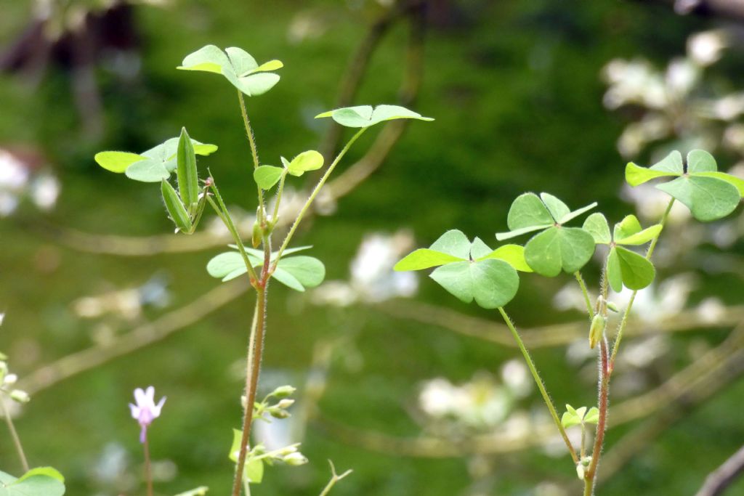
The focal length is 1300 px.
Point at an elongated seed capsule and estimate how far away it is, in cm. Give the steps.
Position in the image: (187, 171)
Endpoints: (183, 128), (190, 210)
Size in pixels = √((190 − 183)² + (210 − 128)²) = 82 px
Real size ≈ 1.3 cm
Depth = focal length × real size / size in pixels = 1300 × 1.3 / 82 = 20.6 cm
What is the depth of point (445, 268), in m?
0.210
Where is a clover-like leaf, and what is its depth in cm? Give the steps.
Position in the image: (469, 268)
Endpoints: (408, 254), (519, 281)
Size in pixels = √((519 − 408)² + (281 − 254)²) = 114 px
Real size ≈ 1.8 cm
Depth = focal length × real size / size in pixels = 1300 × 1.8 / 114 = 20.5 cm
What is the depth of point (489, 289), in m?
0.203
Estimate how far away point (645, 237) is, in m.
0.205
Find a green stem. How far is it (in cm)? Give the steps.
Position in the image: (634, 293)
Endpoints: (609, 372), (672, 199)
Size in pixels = √((672 − 609)² + (372 − 199)²) = 184 px
Real size ≈ 2.9 cm
Depth = focal length × real size / size in pixels = 1300 × 2.9 / 184 = 20.5 cm
